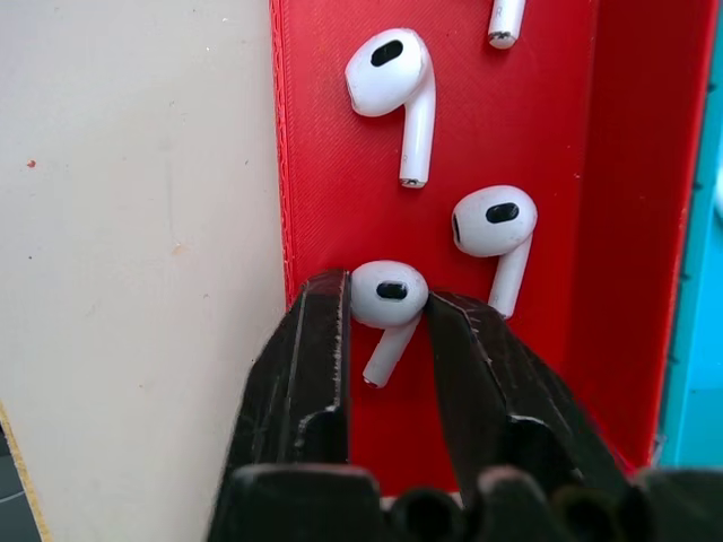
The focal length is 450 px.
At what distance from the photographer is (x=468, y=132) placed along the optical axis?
9.9 centimetres

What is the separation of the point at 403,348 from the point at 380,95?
0.180ft

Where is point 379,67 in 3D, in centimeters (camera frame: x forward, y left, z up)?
(8.5, -0.4, 3.9)

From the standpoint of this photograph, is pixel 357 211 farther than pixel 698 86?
Yes

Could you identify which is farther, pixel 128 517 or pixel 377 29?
pixel 128 517

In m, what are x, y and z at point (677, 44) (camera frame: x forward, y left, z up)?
(0.076, -0.055, 0.039)

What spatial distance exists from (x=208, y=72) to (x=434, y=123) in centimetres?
5.1

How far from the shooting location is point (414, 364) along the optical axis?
109 millimetres

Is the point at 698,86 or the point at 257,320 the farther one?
the point at 257,320

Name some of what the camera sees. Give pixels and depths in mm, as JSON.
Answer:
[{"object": "earbuds", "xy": [386, 302], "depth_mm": 91}]

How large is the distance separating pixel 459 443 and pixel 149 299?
0.252 ft

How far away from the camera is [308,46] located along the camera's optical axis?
9.4 cm

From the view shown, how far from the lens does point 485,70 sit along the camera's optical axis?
9.7cm

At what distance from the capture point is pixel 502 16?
0.091 metres

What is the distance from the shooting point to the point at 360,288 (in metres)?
0.092

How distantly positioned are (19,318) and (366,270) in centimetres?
8.4

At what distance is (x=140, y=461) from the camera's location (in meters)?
0.114

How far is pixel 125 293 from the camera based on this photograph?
106 mm
